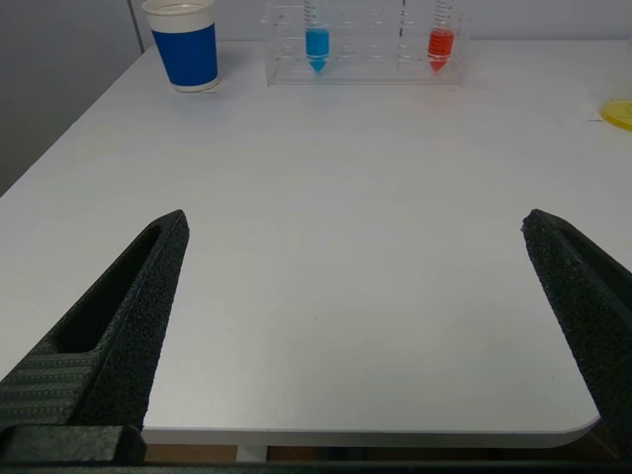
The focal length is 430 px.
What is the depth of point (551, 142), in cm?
41.2
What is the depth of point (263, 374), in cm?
23.2
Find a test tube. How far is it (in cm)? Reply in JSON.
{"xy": [317, 37], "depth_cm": 50.6}
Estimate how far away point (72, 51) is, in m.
0.711
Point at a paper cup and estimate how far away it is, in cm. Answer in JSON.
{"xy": [174, 31], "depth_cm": 46.3}
